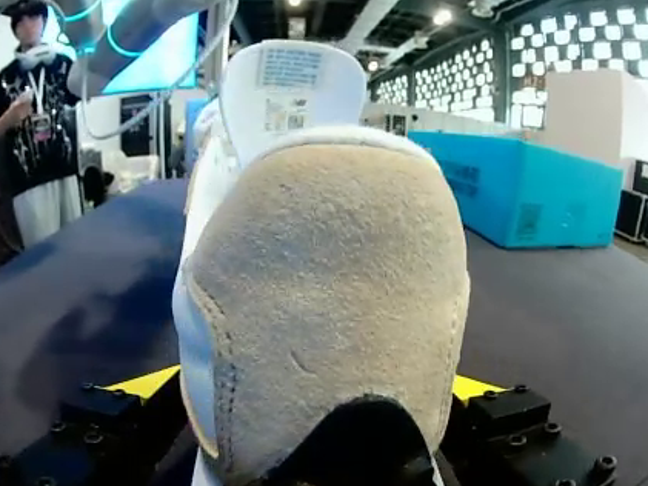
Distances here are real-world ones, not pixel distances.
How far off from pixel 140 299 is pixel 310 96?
0.195m

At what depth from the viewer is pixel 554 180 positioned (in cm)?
35.2

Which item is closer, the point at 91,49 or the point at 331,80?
the point at 331,80

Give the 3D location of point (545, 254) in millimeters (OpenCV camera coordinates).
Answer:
(299, 12, 363)

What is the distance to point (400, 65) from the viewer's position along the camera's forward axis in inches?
297.33

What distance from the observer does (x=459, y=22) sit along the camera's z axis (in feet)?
18.625

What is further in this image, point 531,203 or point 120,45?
point 120,45

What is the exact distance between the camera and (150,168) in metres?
3.937

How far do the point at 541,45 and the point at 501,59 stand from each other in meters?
1.327

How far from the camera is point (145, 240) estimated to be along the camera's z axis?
0.353m

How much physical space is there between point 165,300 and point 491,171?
0.413 meters

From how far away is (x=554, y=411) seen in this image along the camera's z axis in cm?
12.7

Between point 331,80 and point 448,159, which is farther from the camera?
point 448,159

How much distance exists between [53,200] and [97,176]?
2.326 m

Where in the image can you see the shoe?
(324, 277)

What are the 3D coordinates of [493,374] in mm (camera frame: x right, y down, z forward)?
(101, 76, 162)

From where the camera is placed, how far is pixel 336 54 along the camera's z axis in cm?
15.1

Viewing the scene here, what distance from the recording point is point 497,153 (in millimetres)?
375
